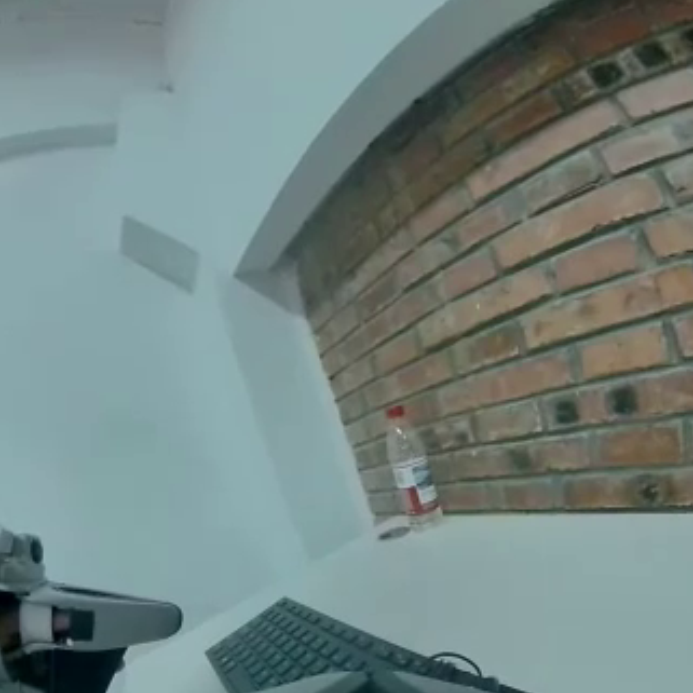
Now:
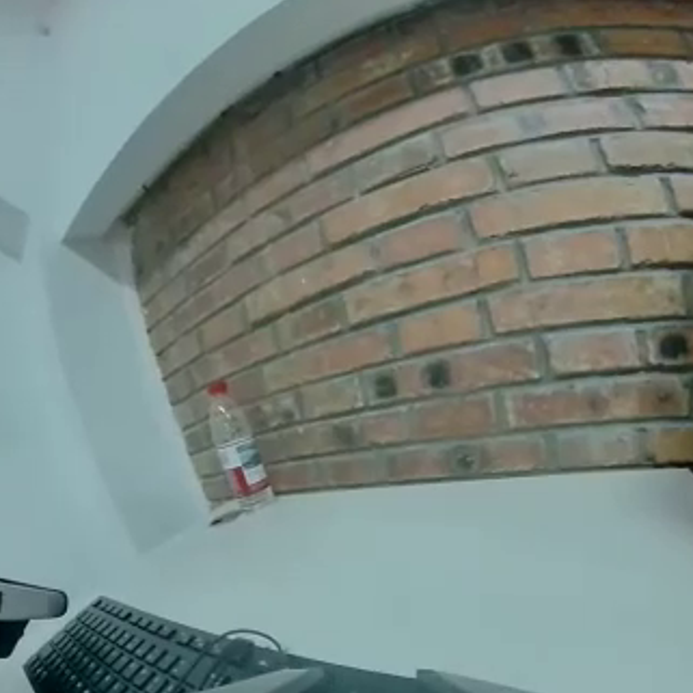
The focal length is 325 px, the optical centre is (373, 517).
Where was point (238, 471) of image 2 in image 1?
[412, 491]
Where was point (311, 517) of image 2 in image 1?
[486, 540]
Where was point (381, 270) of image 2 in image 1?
[558, 294]
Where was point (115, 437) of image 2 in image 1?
[293, 452]
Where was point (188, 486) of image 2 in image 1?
[356, 501]
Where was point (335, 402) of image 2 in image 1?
[512, 426]
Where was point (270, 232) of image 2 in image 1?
[440, 258]
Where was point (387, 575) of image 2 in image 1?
[577, 609]
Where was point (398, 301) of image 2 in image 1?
[579, 324]
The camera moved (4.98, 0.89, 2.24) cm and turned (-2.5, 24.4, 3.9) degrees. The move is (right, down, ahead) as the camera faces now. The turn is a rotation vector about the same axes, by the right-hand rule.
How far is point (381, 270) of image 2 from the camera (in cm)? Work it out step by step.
Same point in image 1: (558, 294)
Lens distortion: too large to triangulate
Depth ≈ 36.6 cm
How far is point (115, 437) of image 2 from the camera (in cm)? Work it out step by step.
Same point in image 1: (293, 452)
Lens distortion: too large to triangulate
Depth ≈ 55.2 cm
